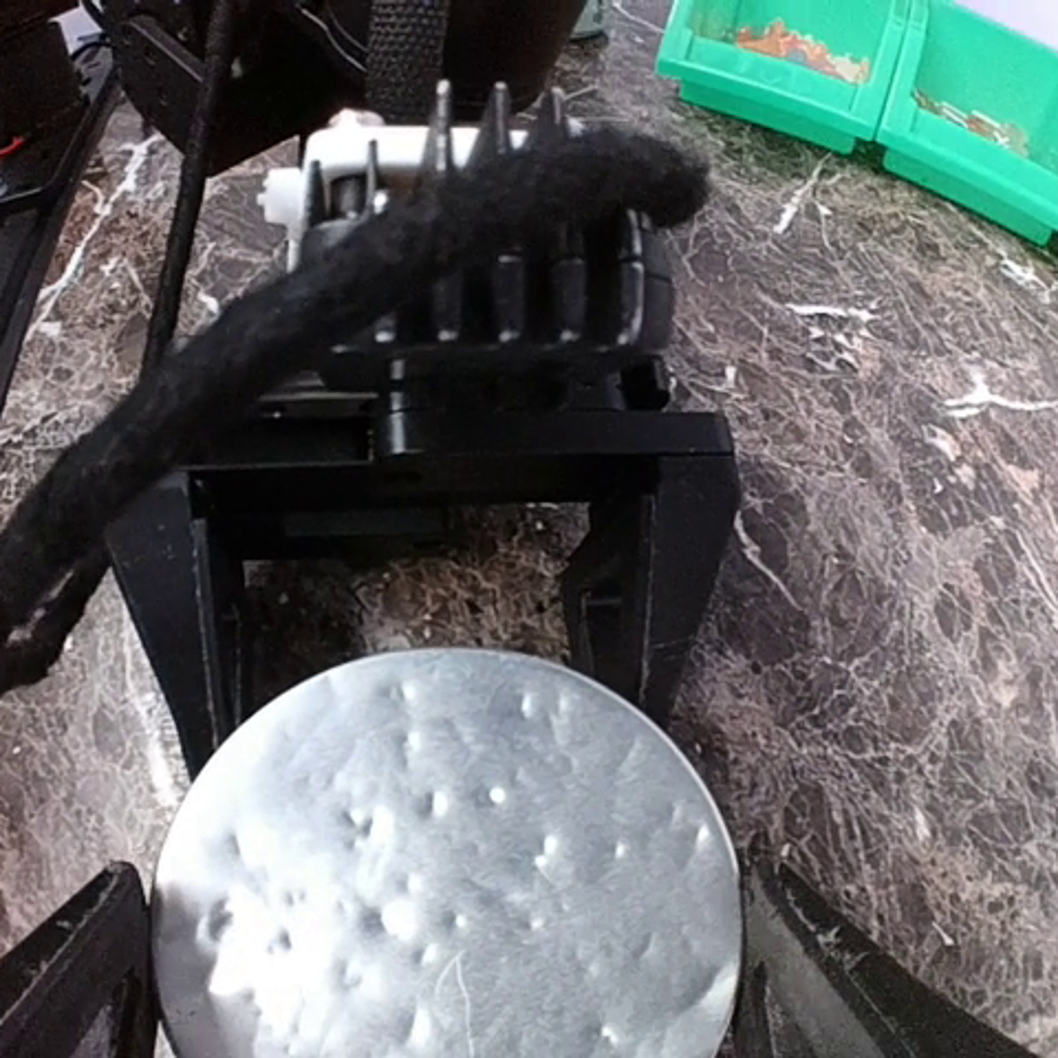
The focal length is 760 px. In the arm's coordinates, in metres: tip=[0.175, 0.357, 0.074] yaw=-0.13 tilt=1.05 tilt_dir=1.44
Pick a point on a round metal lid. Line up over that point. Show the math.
Round metal lid: at (448, 849)
Where the gripper would land: (442, 913)
Error right in the image ≈ 0.001 m
Error up in the image ≈ 0.009 m
Image right, in the arm's axes = (cos(yaw), sin(yaw)) = (cos(-0.13), sin(-0.13)) = (0.992, -0.130)
Image up, in the arm's axes = (-sin(yaw), cos(yaw)) = (0.130, 0.992)
Move = error right × image right + error up × image up = 0.001 × (0.992, -0.130) + 0.009 × (0.130, 0.992) = (0.002, 0.009) m
Target = tip + move = (0.175, 0.357) + (0.002, 0.009) = (0.177, 0.366) m
Distance to move = √(0.002² + 0.009²) = 0.009 m
Already lined up (within 0.02 m)? 0.009 < 0.02, so yes
